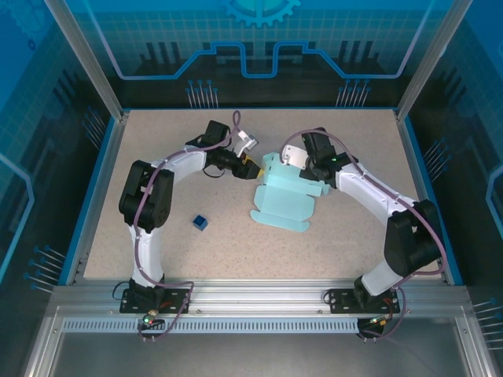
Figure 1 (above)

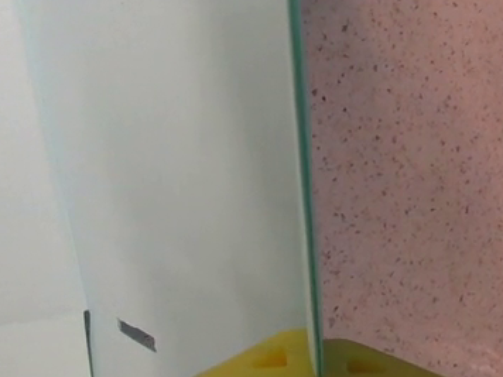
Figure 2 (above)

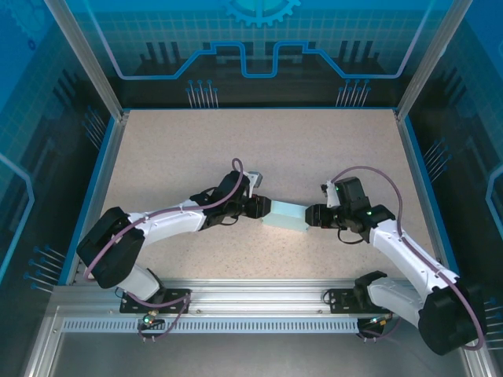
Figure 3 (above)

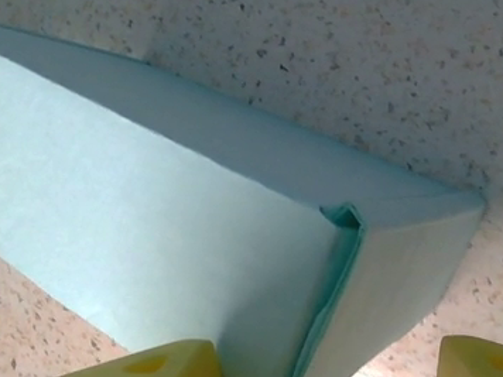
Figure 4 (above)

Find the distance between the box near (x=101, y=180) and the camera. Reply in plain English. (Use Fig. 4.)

The distance between the lens and the box near (x=101, y=180) is 11.2 cm.

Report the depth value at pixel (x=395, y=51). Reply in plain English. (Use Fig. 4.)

The camera's distance to pixel (x=395, y=51) comes out to 18.1 cm.

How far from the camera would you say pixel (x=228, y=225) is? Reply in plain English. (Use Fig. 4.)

The distance from the camera to pixel (x=228, y=225) is 9.4 cm.

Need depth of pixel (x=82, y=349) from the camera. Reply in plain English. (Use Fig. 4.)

Pixel (x=82, y=349) sits 26.4 cm from the camera.

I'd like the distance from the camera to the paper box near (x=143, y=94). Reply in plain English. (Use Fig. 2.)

The paper box near (x=143, y=94) is at a depth of 15.8 cm.

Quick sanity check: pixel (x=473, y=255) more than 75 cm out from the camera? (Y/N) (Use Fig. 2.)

N

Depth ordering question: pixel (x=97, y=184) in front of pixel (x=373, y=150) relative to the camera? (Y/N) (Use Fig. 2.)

Y

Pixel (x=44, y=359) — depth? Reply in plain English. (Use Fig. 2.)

The scene depth at pixel (x=44, y=359) is 19.4 cm.

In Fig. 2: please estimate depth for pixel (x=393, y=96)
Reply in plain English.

Looking through the camera, pixel (x=393, y=96) is about 28.9 cm away.

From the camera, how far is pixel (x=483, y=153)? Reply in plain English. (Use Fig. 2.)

Relative to the camera, pixel (x=483, y=153) sits at a depth of 33.8 cm.

